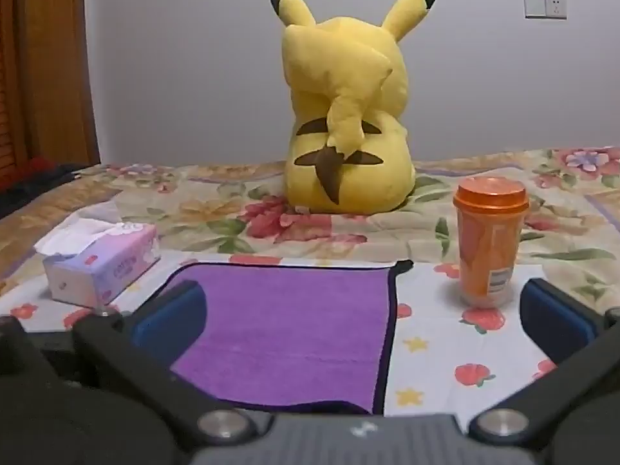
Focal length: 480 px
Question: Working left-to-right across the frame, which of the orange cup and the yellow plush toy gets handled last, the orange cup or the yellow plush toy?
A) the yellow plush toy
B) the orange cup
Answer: B

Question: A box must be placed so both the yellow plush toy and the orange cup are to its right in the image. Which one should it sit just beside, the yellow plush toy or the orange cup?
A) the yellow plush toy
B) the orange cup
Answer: A

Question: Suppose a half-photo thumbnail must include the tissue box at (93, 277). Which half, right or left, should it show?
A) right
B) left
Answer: B

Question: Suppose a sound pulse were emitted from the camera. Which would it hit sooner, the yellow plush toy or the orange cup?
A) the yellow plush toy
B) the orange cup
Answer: B

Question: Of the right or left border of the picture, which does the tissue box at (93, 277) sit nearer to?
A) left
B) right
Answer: A

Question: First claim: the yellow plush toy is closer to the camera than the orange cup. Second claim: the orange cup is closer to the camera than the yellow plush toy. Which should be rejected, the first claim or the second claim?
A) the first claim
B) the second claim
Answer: A

